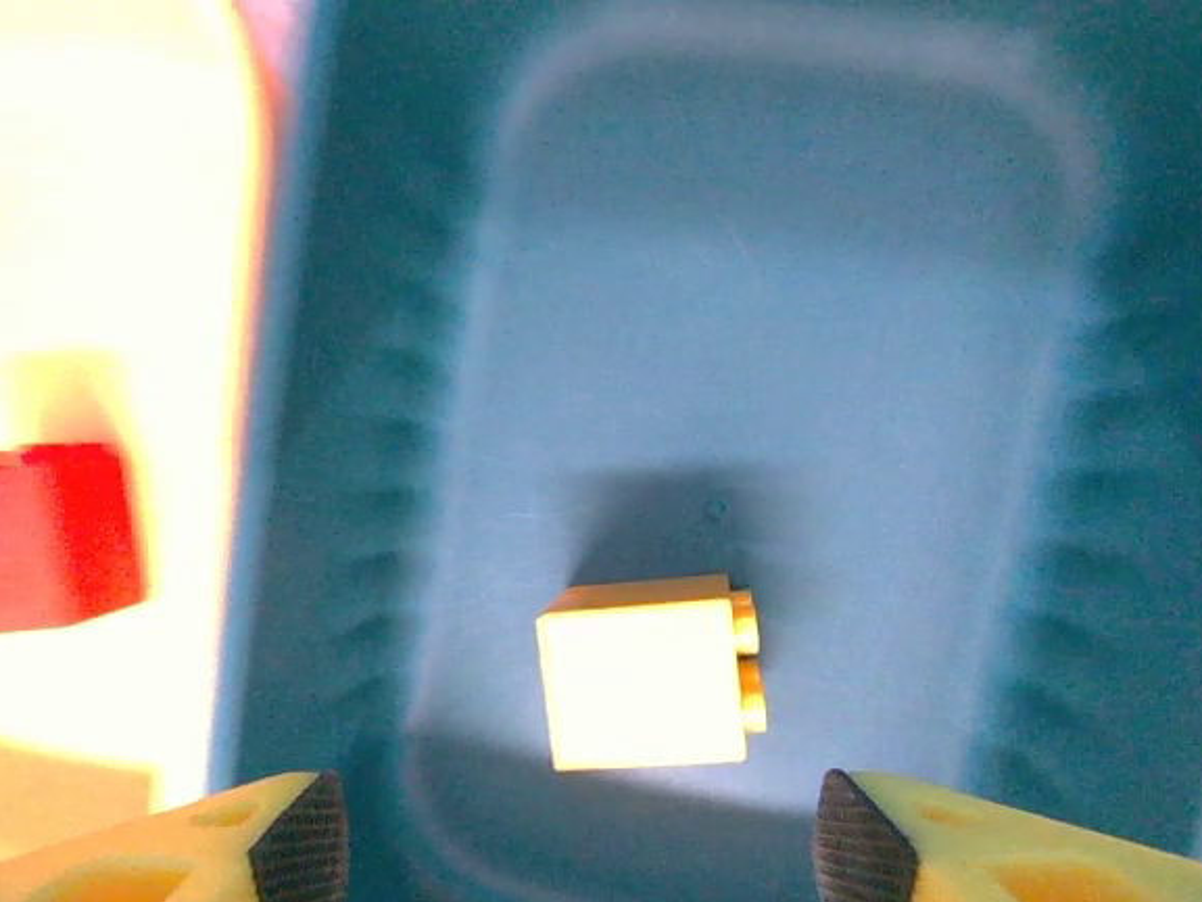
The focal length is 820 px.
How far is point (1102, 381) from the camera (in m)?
0.162
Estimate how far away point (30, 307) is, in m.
0.214
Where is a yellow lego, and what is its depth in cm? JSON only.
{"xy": [652, 677], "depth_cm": 16.3}
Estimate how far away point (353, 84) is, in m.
0.140
